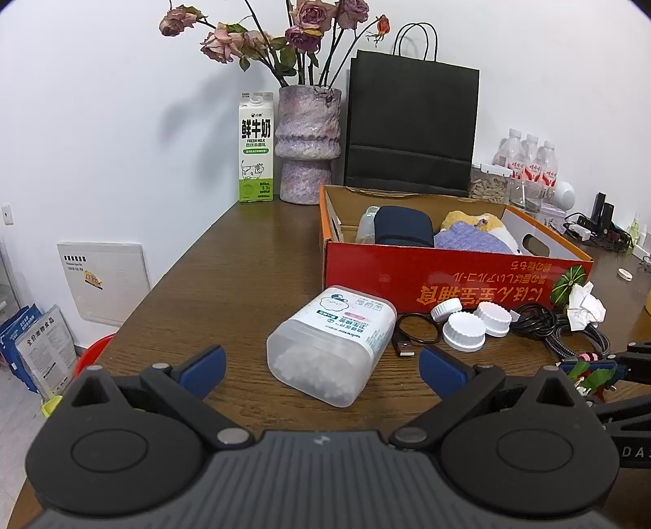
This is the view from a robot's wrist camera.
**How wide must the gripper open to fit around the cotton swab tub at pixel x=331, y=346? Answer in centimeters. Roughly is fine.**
6cm

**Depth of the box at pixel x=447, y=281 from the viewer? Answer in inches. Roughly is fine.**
10in

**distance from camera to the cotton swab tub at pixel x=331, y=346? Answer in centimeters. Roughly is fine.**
18cm

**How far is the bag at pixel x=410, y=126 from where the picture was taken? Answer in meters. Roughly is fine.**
0.52m

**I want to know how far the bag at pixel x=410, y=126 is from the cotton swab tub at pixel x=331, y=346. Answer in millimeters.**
505mm

